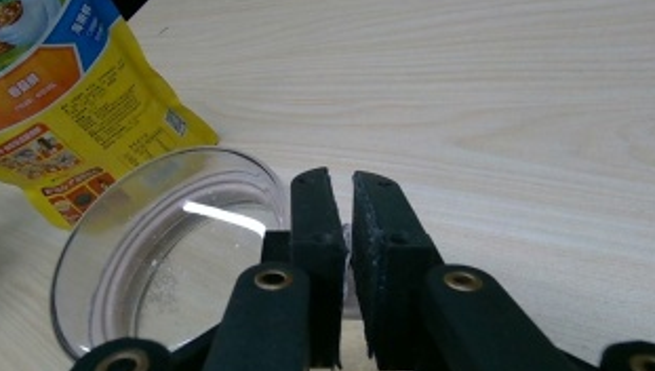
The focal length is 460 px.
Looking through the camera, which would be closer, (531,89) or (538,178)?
(538,178)

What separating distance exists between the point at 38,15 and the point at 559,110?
281 millimetres

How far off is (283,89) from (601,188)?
22.7 cm

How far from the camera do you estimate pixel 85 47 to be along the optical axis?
0.831ft

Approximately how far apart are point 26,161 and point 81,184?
3.6 centimetres

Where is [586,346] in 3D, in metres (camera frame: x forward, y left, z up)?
(0.176, -0.096, -0.060)

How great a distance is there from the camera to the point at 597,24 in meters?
0.28

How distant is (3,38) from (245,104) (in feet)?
0.56

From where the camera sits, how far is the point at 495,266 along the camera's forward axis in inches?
8.16

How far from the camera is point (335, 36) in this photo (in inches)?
14.76

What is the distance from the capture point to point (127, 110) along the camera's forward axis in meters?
0.28

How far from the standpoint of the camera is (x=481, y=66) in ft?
0.95

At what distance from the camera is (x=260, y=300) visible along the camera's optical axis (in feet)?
0.22

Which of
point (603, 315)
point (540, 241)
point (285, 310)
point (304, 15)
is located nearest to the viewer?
point (285, 310)

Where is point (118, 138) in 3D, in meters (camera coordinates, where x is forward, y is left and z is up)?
(0.288, 0.135, 0.031)

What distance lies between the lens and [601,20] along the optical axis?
27.6 centimetres

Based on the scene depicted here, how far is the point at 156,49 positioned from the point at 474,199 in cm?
41.4

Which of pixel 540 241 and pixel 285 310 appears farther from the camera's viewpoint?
pixel 540 241

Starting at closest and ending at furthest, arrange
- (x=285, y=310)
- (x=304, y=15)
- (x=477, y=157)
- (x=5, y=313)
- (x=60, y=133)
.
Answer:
(x=285, y=310) < (x=477, y=157) < (x=60, y=133) < (x=5, y=313) < (x=304, y=15)

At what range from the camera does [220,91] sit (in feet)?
1.28

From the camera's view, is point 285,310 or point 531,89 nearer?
point 285,310

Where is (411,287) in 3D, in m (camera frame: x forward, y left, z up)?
(0.079, -0.014, -0.017)

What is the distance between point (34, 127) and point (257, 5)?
28.0cm
